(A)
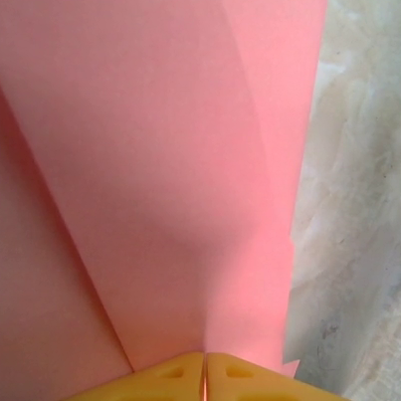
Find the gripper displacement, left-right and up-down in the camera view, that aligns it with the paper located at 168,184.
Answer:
left by 0.6cm, up by 4.9cm
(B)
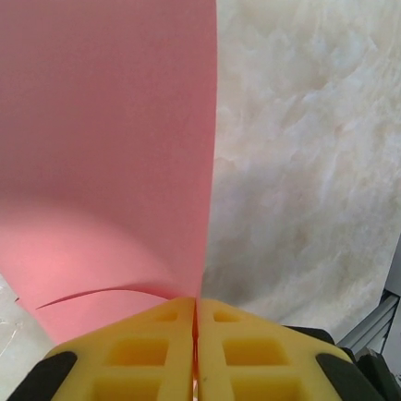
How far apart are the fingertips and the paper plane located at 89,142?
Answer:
7.0cm
